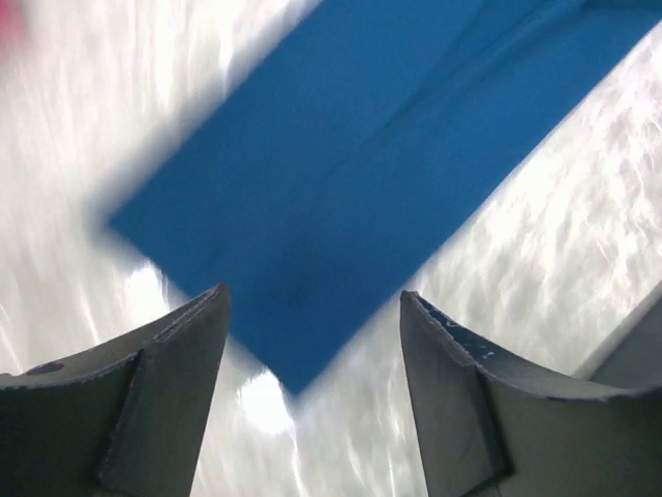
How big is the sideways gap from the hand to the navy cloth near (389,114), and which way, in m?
right: 0.049
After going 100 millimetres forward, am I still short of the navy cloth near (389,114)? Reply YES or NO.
YES.
